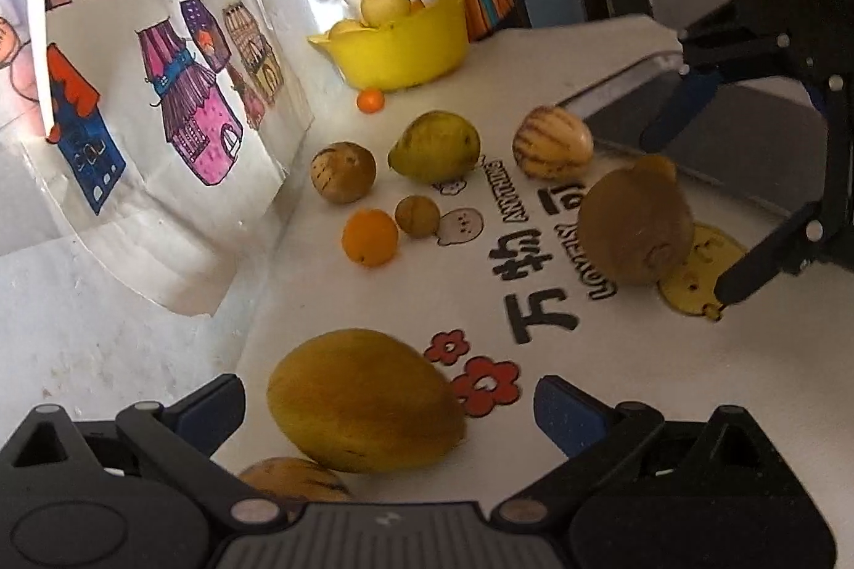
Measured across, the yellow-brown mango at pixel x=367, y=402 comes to 6.9 cm.
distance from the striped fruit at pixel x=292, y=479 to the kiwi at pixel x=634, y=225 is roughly 16.8 cm
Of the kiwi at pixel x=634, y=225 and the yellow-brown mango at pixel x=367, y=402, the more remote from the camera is the kiwi.
